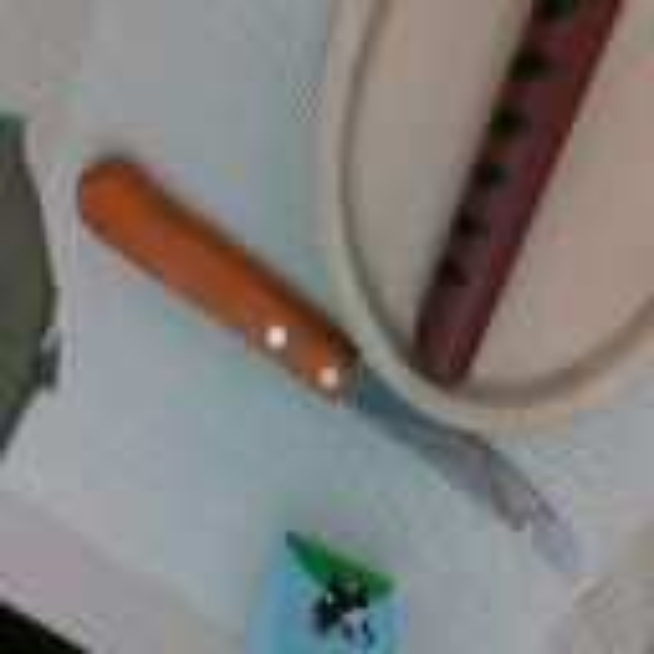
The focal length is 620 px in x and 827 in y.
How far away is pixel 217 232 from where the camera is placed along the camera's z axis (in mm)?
204

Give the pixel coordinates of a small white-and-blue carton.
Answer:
[329,600]

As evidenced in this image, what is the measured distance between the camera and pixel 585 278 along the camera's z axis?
20.0cm

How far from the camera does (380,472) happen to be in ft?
0.763

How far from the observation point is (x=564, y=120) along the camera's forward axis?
16.9 cm

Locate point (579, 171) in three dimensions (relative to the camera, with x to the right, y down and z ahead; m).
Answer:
(0.076, -0.036, 0.187)

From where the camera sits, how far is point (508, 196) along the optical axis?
0.576ft

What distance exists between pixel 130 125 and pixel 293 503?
118 mm

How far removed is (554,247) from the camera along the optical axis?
0.196 metres

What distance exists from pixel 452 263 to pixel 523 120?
0.036 meters

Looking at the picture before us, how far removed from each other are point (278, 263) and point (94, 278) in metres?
0.063

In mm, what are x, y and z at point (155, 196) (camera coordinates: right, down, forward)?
(-54, -32, 197)

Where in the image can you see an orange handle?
(217, 283)

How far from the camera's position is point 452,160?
0.187 metres

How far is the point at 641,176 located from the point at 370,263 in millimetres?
83

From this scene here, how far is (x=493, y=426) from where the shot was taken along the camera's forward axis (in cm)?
20.5
